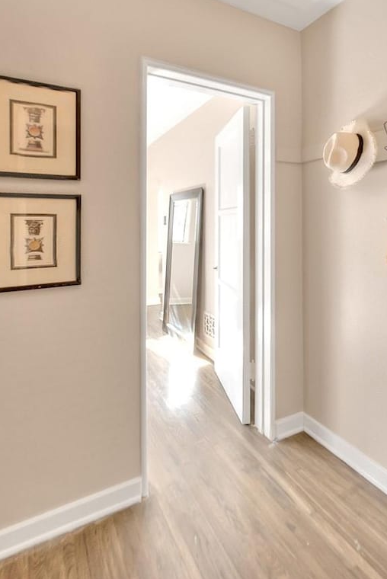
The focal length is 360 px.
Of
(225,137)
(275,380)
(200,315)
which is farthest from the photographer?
(200,315)

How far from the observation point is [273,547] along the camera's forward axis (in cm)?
154

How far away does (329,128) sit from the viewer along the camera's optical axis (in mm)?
1962

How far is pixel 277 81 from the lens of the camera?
6.67 ft

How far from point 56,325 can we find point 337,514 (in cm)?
151

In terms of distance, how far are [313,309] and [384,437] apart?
29.9 inches

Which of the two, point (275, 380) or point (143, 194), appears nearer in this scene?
point (143, 194)

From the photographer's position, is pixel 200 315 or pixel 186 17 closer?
pixel 186 17

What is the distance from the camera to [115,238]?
1663mm

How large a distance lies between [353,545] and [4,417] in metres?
1.50

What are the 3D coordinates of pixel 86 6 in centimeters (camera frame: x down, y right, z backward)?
(-122, -46, -150)

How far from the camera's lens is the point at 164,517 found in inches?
67.7

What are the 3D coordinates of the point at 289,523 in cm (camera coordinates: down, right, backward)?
(102, 42, -166)

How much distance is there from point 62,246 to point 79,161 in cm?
37

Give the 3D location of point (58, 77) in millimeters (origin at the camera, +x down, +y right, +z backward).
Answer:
(-884, -561, -1478)

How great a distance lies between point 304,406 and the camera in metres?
2.35

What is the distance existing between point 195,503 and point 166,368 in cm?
164

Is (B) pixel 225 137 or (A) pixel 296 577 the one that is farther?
(B) pixel 225 137

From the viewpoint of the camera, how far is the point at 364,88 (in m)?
1.73

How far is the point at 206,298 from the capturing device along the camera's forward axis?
3723 millimetres

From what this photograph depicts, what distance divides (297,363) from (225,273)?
879 millimetres

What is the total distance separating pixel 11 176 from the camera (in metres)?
1.43

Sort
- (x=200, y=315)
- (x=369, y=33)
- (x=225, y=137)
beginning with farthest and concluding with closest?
(x=200, y=315), (x=225, y=137), (x=369, y=33)
